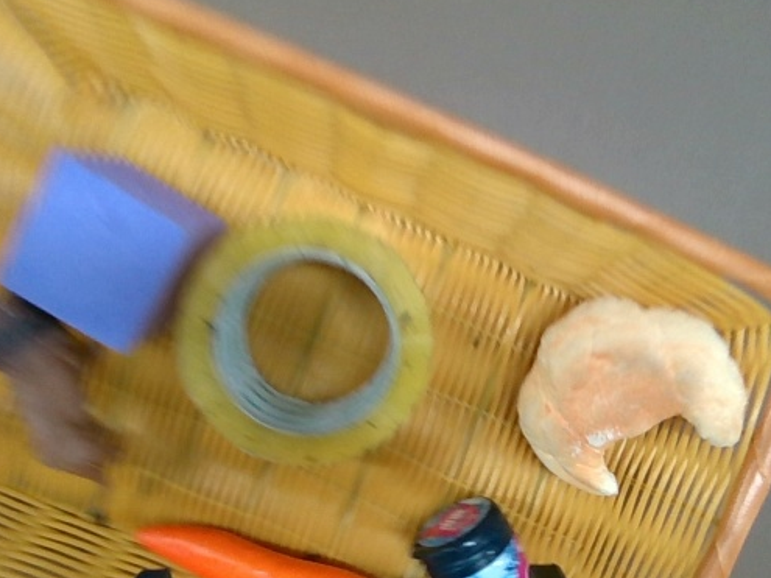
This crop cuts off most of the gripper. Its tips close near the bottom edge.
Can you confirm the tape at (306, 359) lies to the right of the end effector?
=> no
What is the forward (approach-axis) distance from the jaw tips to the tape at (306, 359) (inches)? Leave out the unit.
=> 6
